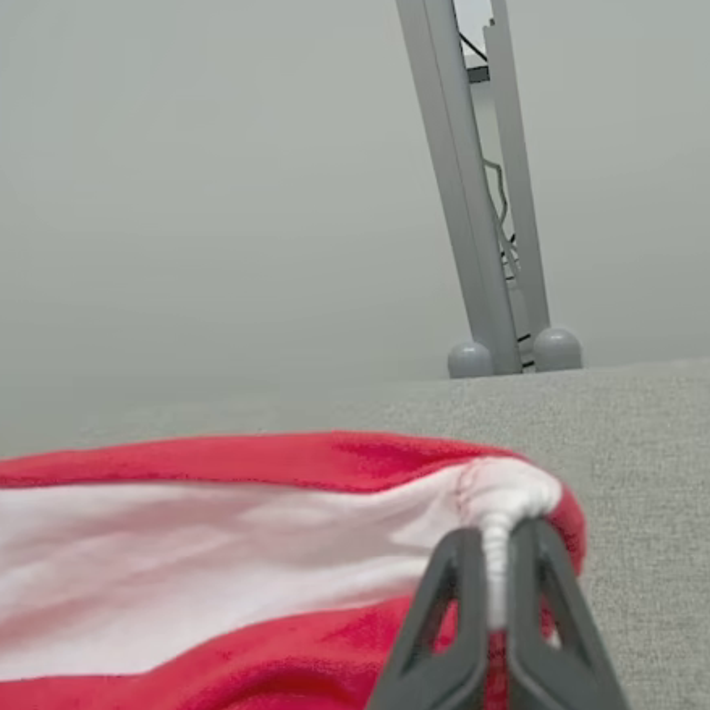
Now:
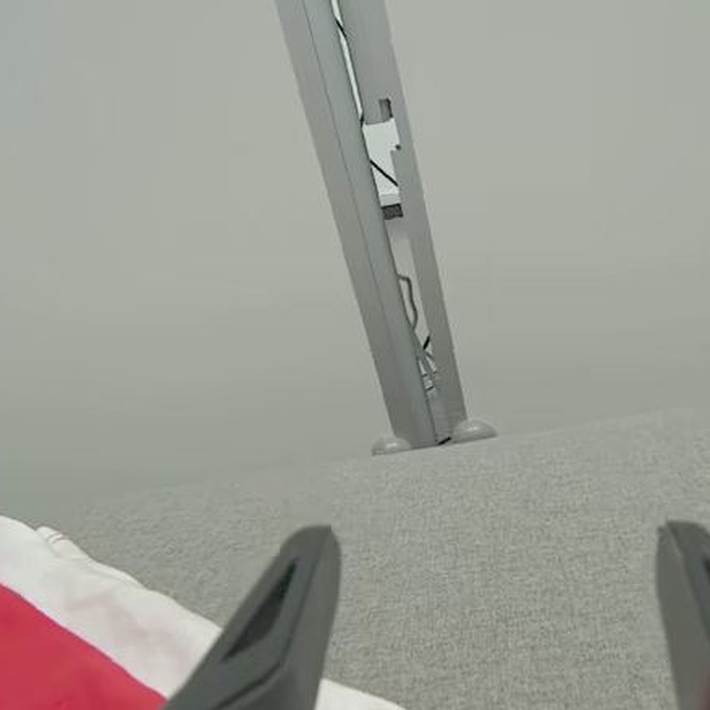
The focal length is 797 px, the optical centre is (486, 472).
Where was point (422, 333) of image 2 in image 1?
[509, 229]
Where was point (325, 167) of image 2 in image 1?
[411, 42]
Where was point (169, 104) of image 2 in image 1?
out of view
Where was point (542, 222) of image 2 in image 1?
[647, 111]
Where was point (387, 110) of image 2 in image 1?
out of view
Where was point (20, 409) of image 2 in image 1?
[101, 292]
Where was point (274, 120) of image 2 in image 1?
out of view
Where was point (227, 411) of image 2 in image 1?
[303, 304]
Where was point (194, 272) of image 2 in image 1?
[271, 156]
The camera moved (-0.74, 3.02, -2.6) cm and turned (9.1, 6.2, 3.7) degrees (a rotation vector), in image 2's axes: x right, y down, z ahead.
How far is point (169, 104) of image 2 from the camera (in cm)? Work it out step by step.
Match in image 1: out of view, so can't triangulate
Depth by eye ≈ 57.4 cm
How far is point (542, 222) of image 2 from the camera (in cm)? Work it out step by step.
Match in image 1: (647, 111)
Lens distortion: small
Corrected for the turn = (647, 111) rotated by (-9.1, -6.2, -3.7) degrees = (534, 252)
Disparity in y = 252 - 222 = 30 px
Pixels from centre = 252 - 472 = -220 px
Depth = (focal length · move down - pixels from centre · move ahead) / disparity = (797 · 3.02 - (-220) · (-2.6)) / 30 = (2406.94 - 572) / 30 = 1834.94 / 30 = 61.2 cm
